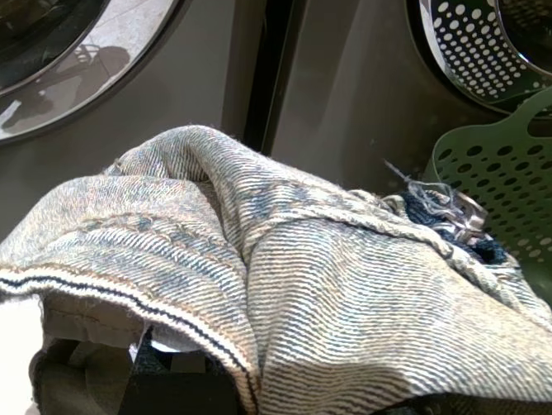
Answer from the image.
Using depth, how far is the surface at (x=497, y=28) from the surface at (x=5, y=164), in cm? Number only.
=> 52.7
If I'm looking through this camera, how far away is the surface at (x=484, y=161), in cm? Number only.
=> 70.0
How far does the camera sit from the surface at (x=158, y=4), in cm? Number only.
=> 47.5
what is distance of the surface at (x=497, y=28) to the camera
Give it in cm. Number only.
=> 55.9
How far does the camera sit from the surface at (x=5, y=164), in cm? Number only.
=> 57.1
